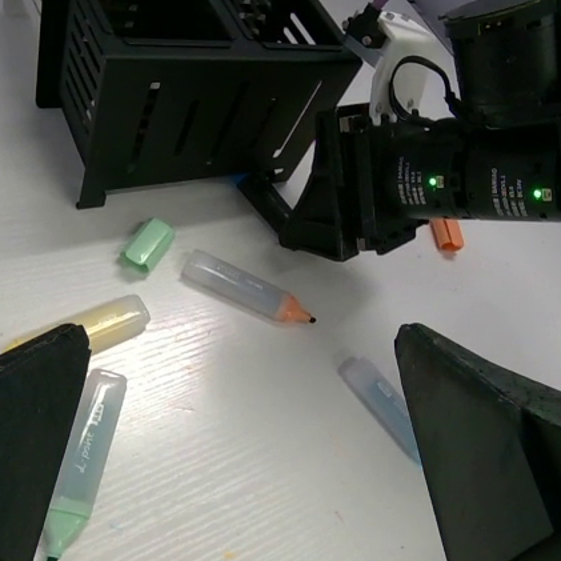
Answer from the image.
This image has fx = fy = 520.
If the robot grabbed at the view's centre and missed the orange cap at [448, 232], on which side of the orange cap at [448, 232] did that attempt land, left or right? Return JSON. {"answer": "left"}
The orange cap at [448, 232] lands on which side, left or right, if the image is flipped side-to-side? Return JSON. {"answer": "left"}
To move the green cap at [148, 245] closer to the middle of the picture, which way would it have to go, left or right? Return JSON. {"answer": "right"}
